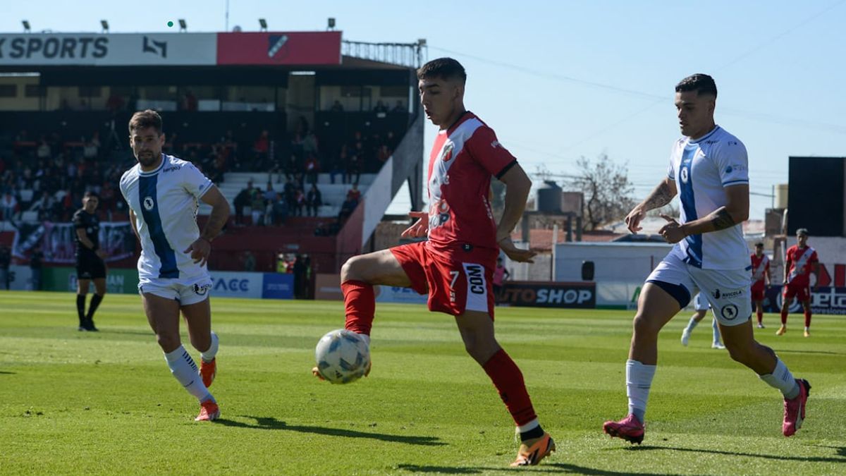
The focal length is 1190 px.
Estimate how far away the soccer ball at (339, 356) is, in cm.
627.3
